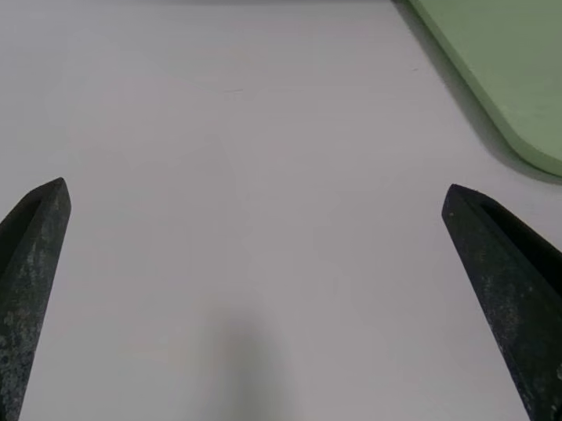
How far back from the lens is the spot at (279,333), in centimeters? 20.2 cm.
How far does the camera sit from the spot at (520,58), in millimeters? Approximately 371 mm.
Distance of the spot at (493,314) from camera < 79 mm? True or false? false
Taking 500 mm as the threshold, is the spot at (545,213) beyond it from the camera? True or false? false
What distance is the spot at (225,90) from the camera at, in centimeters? That's 31.7 cm.
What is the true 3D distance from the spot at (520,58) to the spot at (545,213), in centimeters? It comes to 15.3 cm.
